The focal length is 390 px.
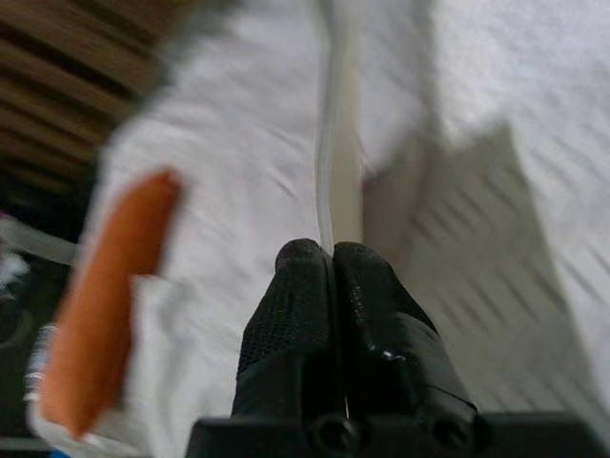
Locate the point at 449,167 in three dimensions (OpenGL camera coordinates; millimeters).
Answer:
(115, 46, -306)

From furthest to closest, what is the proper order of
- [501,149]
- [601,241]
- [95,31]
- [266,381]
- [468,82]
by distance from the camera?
[95,31] > [468,82] > [501,149] > [601,241] > [266,381]

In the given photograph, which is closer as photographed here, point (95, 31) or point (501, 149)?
point (501, 149)

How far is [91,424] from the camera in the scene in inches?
22.44

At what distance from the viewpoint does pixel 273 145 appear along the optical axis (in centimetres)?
57.7

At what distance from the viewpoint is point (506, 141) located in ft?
0.958

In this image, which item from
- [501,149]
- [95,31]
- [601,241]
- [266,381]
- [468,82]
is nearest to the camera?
[266,381]

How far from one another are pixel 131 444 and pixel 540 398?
0.596 meters

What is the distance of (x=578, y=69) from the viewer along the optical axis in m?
0.271

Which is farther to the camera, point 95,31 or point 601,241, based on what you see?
point 95,31

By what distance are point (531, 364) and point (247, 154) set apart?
0.513 meters

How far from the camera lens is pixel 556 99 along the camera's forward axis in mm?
274

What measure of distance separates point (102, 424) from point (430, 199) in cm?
58.6

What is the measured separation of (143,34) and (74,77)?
0.251 m

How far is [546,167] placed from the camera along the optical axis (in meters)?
0.261

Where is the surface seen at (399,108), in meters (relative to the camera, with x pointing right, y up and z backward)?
(0.091, 0.113, -0.370)

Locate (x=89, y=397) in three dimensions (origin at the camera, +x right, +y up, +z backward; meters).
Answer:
(-0.326, -0.258, -0.579)

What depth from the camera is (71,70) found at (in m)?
1.059

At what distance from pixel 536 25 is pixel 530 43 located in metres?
0.017

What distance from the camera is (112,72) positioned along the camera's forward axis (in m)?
1.060

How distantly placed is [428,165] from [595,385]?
0.184m

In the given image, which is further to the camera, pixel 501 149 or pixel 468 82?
pixel 468 82

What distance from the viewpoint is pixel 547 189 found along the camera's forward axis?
255 millimetres
